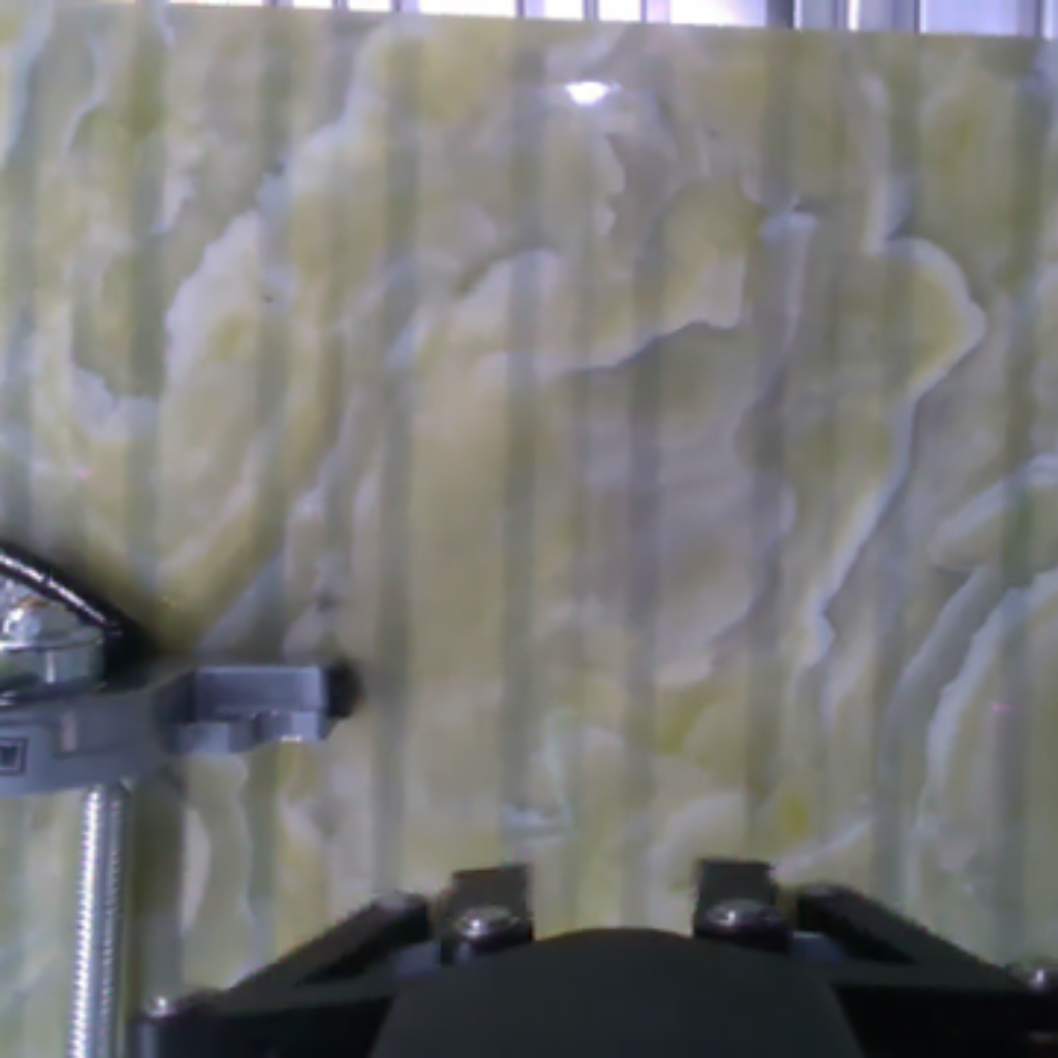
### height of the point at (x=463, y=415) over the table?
0.0 cm

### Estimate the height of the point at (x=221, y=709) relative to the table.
3.2 cm

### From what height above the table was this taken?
42.6 cm

